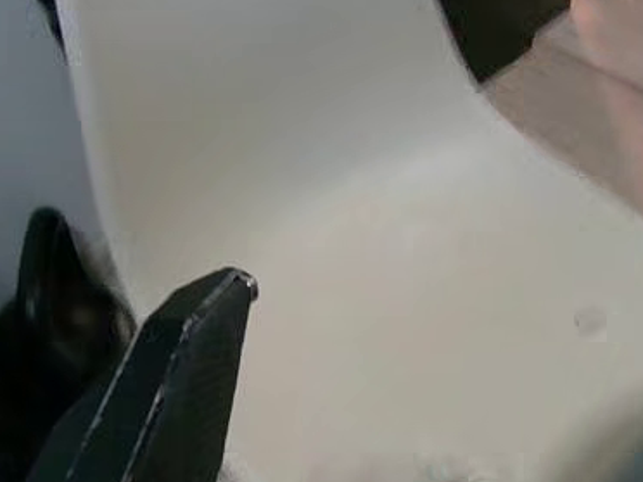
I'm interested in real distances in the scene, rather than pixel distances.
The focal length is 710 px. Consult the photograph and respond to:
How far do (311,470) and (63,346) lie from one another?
1.622 feet

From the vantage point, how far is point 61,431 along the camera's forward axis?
0.08 m

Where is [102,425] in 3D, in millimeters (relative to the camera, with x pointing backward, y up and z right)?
(-78, -19, -22)

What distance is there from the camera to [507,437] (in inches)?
19.18

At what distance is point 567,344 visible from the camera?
0.52 meters

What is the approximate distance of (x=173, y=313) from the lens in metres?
0.09

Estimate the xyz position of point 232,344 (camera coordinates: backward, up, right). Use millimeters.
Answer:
(-109, -15, -13)

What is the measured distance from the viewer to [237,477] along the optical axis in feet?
1.58

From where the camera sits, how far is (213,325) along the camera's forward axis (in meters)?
0.10

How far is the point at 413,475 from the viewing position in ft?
1.58

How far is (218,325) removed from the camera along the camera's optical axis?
100 millimetres

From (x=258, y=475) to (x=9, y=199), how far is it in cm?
60.3

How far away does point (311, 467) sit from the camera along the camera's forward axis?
492 mm

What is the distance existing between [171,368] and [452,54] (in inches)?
22.92

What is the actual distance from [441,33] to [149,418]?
0.58 meters

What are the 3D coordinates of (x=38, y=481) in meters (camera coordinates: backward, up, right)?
(-0.074, -0.023, -0.027)
